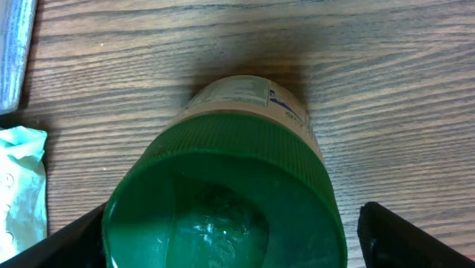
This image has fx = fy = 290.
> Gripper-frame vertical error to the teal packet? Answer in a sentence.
The end-effector-frame vertical offset from the gripper line to the teal packet comes out to 4.9 centimeters down.
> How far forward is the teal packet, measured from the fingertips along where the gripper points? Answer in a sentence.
Moving straight along its axis, the tool tip reaches the level of the teal packet after 4.5 centimeters.
